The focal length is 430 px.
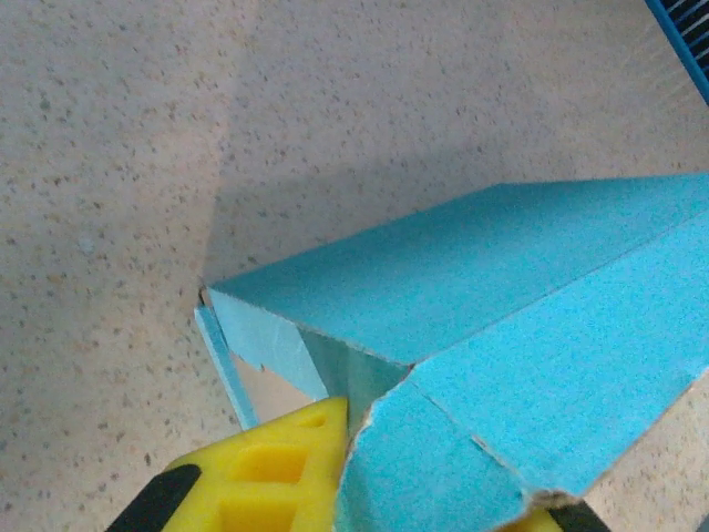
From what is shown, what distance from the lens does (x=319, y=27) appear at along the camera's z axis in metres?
0.286

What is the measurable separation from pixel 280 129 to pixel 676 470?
34.2 centimetres

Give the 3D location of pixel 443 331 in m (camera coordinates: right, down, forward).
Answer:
(0.017, 0.013, 0.081)

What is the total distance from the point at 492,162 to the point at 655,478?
0.778ft

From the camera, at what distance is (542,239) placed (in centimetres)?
12.9

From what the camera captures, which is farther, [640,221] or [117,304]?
[117,304]

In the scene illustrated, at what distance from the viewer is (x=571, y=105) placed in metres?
0.382

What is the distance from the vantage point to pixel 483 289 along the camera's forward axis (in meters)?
0.098

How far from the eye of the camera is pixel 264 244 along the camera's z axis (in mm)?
221

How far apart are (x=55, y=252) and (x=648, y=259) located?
0.693 feet

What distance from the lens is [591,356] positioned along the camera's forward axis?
0.241ft

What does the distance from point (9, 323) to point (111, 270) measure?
41mm

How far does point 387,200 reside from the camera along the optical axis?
0.262 meters

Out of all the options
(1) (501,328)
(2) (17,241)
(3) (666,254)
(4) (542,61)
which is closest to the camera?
(1) (501,328)

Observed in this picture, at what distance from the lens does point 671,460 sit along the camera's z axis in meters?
0.290

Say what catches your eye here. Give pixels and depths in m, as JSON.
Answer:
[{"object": "paper box", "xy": [486, 277], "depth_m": 0.107}]

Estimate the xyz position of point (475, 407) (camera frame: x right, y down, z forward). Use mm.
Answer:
(18, 21, 64)

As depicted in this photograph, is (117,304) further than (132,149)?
No
